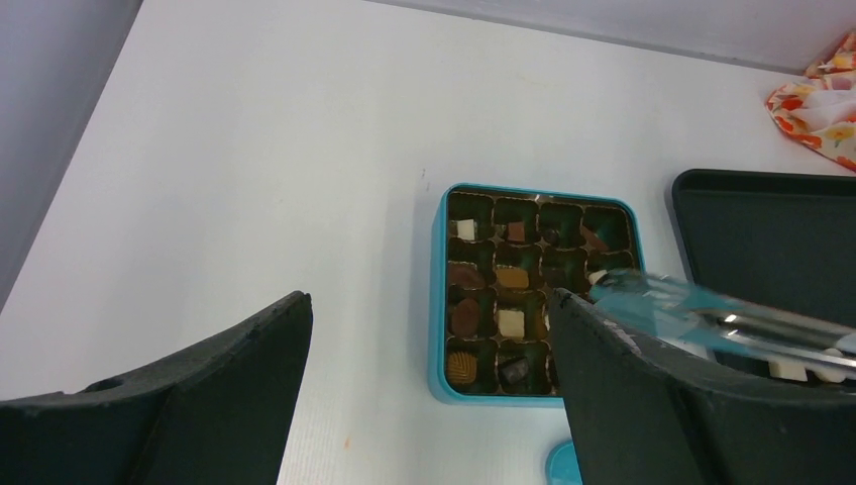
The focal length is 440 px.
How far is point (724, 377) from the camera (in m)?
0.075
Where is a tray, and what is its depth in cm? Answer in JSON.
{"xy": [574, 237], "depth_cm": 40.6}
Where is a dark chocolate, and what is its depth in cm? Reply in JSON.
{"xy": [467, 312], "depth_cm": 37.3}
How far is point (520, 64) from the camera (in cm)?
53.5
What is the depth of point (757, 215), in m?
0.498
